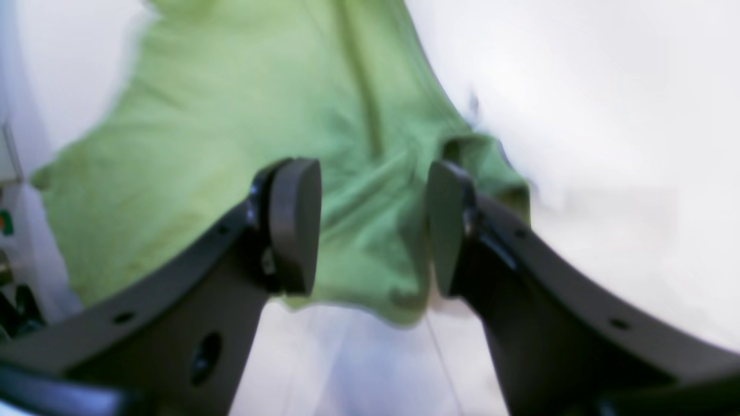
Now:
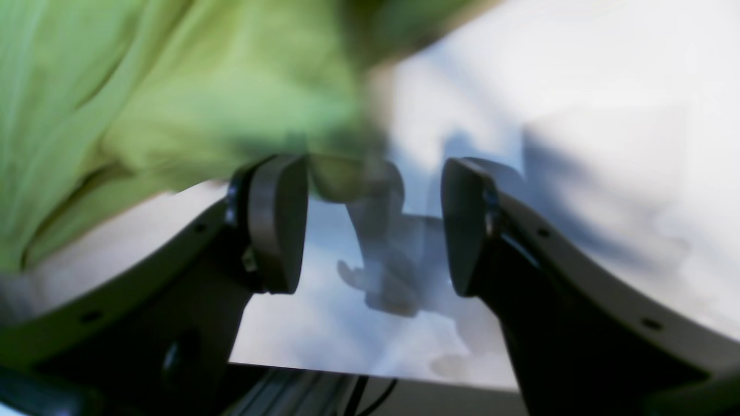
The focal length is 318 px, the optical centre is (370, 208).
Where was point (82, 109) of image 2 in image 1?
hidden
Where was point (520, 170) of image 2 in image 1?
hidden
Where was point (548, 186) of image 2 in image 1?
hidden
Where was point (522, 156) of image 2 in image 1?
hidden
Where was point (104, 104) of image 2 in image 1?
hidden
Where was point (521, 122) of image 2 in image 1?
hidden
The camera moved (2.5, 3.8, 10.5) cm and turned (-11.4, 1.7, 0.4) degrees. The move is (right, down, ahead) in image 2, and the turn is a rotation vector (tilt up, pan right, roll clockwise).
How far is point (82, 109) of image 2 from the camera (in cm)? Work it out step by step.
Match in image 1: hidden, so can't triangulate
Depth ≈ 18.9 cm
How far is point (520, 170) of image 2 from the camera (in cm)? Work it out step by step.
Match in image 1: hidden, so can't triangulate
Depth ≈ 11.6 cm
